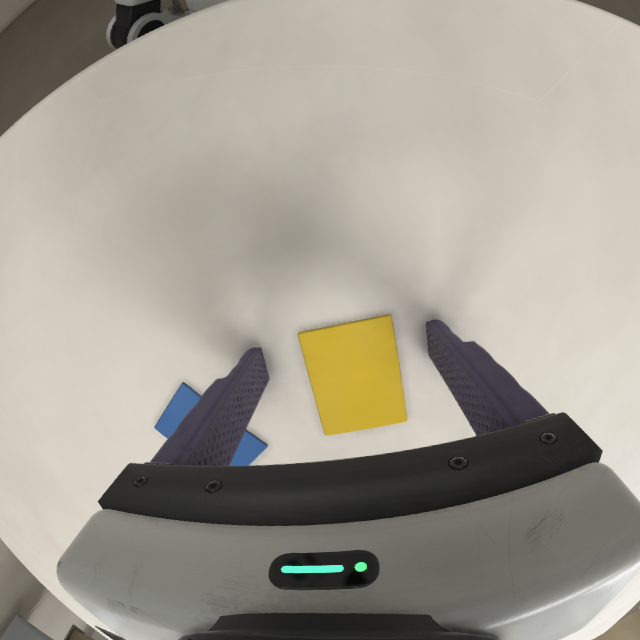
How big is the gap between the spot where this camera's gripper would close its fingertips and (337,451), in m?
0.08

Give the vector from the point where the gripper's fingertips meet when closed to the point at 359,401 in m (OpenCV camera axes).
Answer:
(0.010, 0.034, 0.006)

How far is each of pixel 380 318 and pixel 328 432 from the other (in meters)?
0.09

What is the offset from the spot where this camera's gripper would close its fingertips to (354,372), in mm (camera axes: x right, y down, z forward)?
(6, 13, 0)

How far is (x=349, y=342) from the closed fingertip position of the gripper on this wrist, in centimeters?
0.8

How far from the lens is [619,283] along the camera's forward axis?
0.18 metres

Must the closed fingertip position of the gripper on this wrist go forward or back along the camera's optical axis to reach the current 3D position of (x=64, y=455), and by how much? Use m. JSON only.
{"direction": "forward", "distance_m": 0.061}

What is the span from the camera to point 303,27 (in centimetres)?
14.9

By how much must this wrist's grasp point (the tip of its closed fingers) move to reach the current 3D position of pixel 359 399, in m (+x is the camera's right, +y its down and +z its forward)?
(0.010, 0.033, 0.005)

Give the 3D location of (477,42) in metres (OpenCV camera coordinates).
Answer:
(0.105, -0.185, 0.142)

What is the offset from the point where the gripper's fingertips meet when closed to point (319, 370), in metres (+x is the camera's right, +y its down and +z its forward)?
(-0.017, 0.012, 0.002)

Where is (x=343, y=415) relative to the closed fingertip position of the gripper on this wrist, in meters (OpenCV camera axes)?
(0.000, 0.045, 0.010)

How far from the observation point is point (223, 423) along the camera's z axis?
0.13 meters

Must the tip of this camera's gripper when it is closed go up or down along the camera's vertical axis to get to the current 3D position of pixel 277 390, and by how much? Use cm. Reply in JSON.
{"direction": "down", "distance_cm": 2.8}

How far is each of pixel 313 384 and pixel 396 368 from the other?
0.06 metres

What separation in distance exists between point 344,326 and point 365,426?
75mm

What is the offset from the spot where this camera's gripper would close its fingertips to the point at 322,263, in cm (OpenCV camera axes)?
(-1.5, -5.4, -1.4)

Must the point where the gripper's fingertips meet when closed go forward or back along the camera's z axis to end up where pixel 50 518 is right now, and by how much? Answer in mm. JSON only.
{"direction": "forward", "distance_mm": 119}

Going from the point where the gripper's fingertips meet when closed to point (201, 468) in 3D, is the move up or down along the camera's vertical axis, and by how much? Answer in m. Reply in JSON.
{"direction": "down", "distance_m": 0.020}

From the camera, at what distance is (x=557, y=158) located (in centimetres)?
15.9
